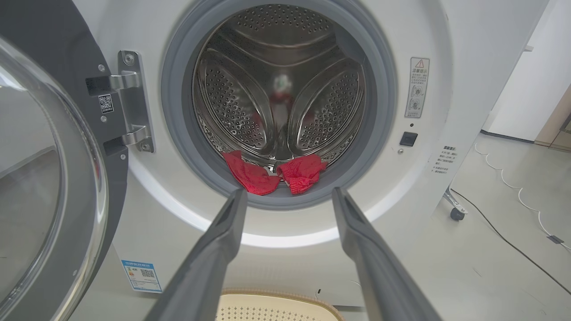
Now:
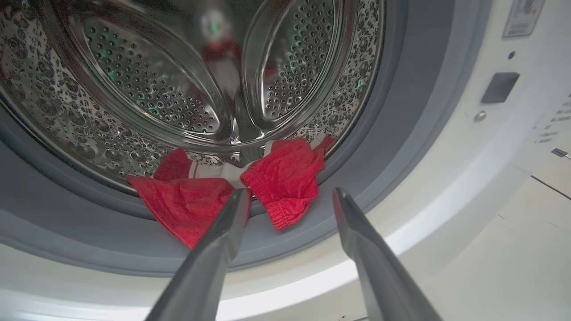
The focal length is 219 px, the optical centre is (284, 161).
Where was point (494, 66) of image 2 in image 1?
[403, 128]
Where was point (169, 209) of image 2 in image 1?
[238, 171]
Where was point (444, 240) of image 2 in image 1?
[390, 233]
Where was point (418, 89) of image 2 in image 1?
[367, 132]
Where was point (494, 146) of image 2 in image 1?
[411, 170]
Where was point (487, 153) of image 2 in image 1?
[408, 173]
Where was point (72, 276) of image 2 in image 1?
[192, 182]
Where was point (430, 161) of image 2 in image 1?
[376, 170]
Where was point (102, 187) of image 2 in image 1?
[212, 149]
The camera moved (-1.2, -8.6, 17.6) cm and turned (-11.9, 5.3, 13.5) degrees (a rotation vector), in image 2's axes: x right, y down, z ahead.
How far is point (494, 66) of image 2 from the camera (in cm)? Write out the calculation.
Match in image 1: (403, 128)
Lens distortion: too large to triangulate
Depth by eye ≈ 12.5 cm
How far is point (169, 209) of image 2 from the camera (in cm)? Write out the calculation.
Match in image 1: (238, 171)
Lens distortion: small
Without the rotation = (238, 171) rotated by (11.9, -5.3, -13.5) degrees = (214, 139)
Disparity in y = 139 - 209 = -70 px
Pixels from centre = 139 - 161 = -22 px
Depth = (focal length · move down - pixels from centre · move ahead) / disparity = (219 · (-8.6) - (-22) · 17.6) / (-70) = (-1883.4 - (-387.2)) / (-70) = -1496.2 / (-70) = 21.4 cm
